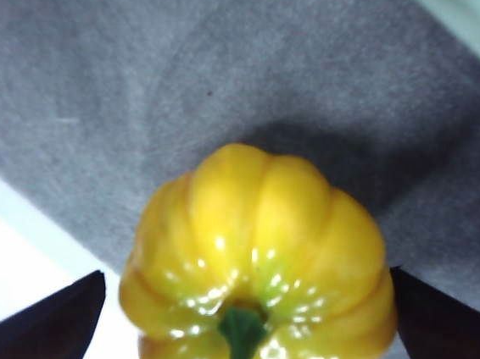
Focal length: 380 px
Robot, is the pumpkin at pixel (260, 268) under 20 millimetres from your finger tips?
no

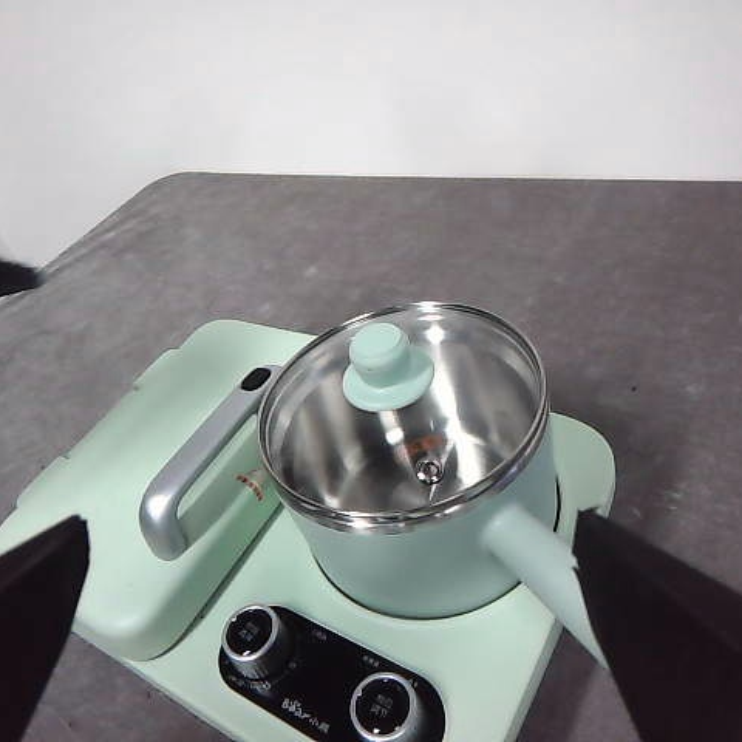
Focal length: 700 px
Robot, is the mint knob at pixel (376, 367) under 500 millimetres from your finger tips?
yes

